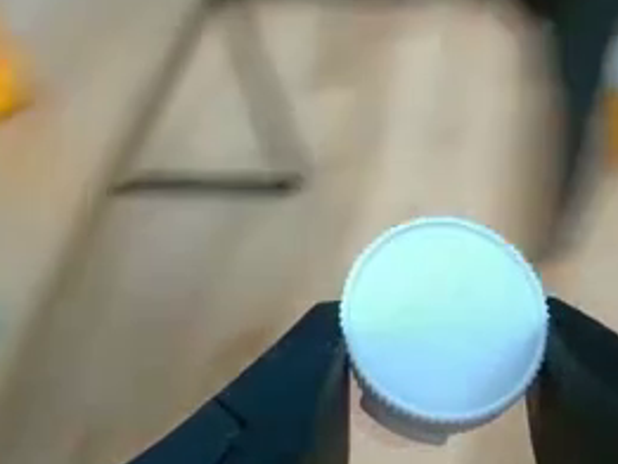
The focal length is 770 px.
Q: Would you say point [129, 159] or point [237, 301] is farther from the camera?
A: Depth comparison of point [129, 159] and point [237, 301]: the farther is point [237, 301].
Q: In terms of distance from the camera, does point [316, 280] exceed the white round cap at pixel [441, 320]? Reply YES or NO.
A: YES
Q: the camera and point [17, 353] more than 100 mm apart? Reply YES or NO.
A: YES
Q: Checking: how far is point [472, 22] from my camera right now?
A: Point [472, 22] lies at roughly 499 mm from the camera.
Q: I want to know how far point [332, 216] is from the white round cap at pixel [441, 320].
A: Measured in 3D, the distance from point [332, 216] to the white round cap at pixel [441, 320] is 332 mm.
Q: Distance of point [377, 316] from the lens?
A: In camera coordinates, point [377, 316] has a depth of 93 mm.
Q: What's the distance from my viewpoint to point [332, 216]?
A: The depth of point [332, 216] is 424 mm.
